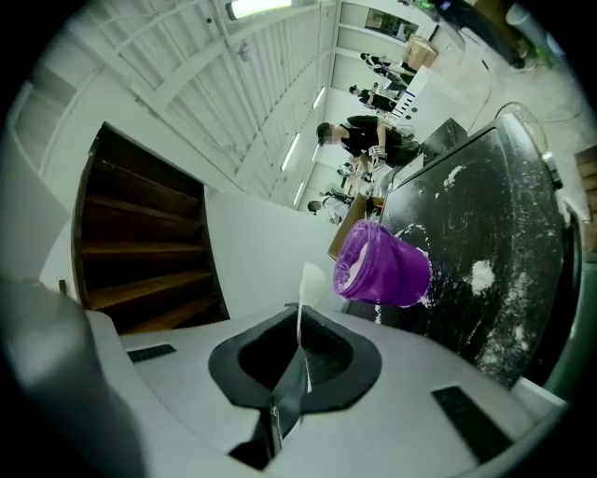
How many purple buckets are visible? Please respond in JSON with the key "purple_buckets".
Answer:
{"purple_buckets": 1}
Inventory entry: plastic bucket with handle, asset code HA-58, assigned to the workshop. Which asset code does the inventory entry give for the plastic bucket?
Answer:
HA-58
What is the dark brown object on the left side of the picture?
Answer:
A wooden shelving unit
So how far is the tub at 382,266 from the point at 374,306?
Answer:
24 centimetres
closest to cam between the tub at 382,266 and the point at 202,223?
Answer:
The tub at 382,266
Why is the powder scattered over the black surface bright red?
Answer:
The powder scattered over the black surface is white, not bright red.
